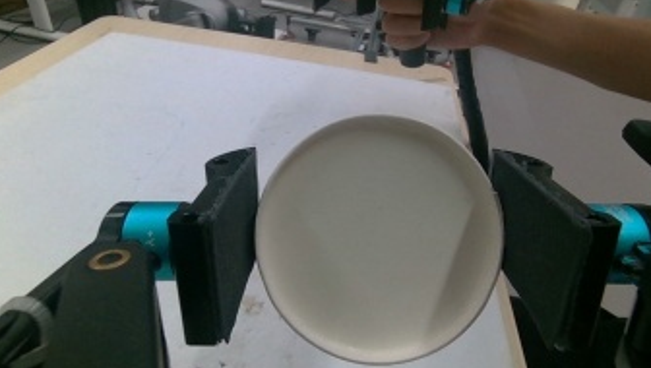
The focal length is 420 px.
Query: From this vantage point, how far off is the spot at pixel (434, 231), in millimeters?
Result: 96
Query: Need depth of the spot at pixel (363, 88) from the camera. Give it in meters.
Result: 0.561
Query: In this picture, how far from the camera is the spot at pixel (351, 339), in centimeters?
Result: 9.2
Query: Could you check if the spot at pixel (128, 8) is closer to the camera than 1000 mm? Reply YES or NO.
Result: NO.
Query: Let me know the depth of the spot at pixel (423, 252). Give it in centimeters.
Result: 9.5
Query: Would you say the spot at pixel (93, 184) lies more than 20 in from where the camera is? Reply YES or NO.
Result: NO.
